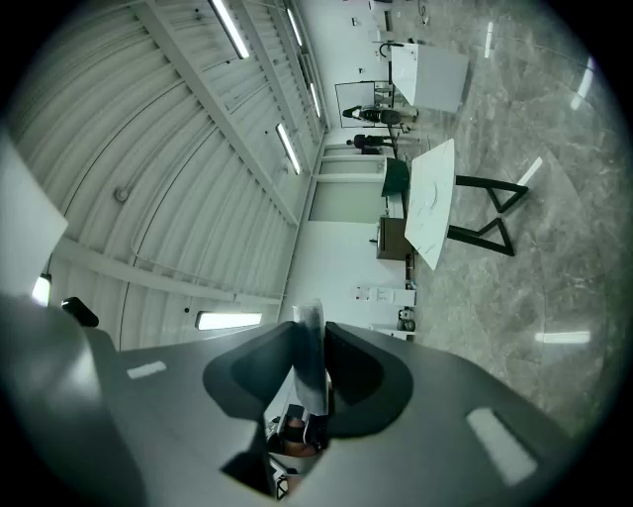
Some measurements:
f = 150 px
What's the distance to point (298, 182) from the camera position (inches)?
Point (298, 182) sits about 163.4 inches away.
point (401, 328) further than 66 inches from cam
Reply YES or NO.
YES
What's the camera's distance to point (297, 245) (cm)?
It's roughly 401.6 centimetres from the lens.
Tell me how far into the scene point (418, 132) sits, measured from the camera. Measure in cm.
It's 231.0 centimetres away.
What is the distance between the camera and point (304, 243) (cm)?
Roughly 398.4 centimetres from the viewpoint.
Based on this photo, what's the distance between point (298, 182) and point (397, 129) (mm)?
Best guess: 3854 millimetres.
